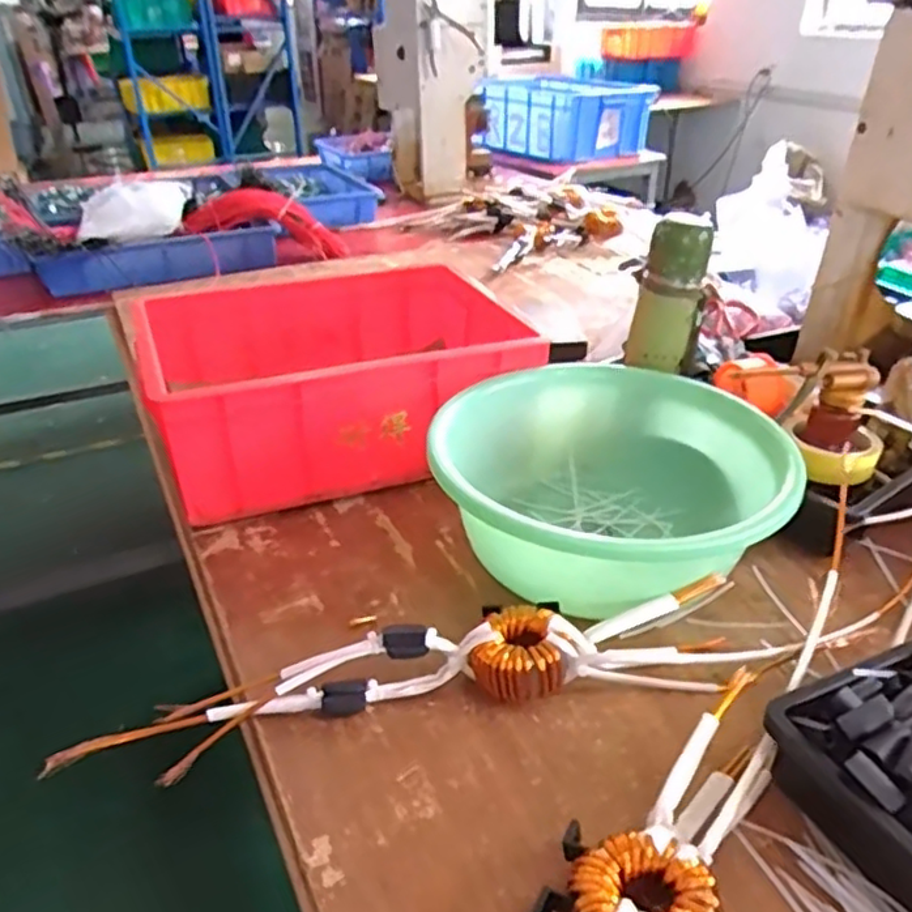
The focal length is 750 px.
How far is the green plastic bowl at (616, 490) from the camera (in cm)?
69.4
